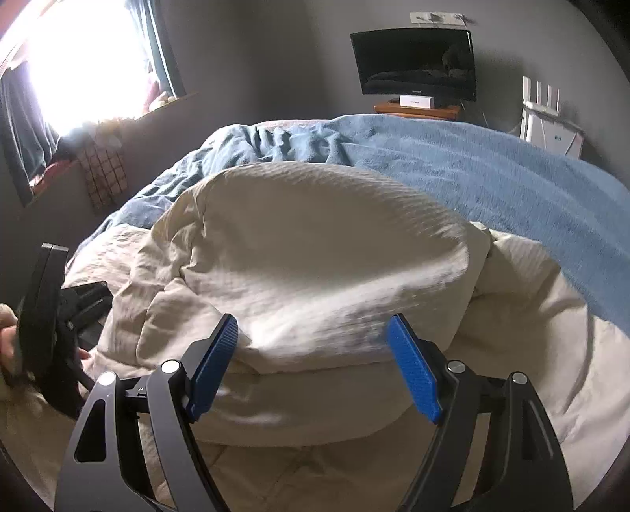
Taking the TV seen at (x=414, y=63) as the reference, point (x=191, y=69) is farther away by 26.0 cm.
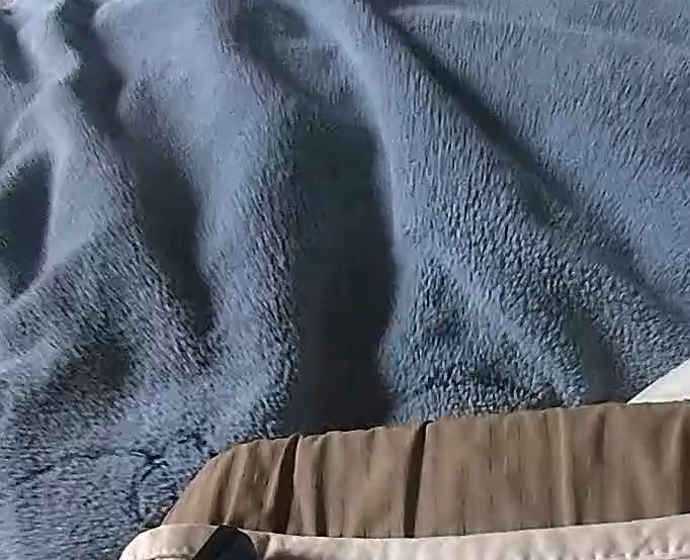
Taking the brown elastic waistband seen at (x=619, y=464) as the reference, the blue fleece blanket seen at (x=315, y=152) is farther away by 12.0 cm.
